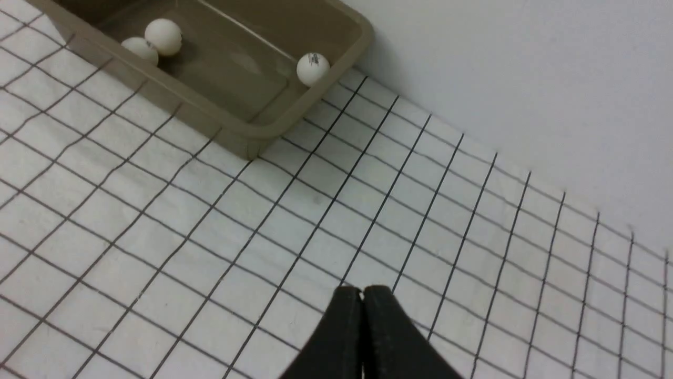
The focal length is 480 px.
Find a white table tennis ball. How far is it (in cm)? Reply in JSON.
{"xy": [312, 65], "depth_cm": 55.1}
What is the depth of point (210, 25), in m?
0.587
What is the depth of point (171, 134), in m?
0.491
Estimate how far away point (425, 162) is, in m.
0.565
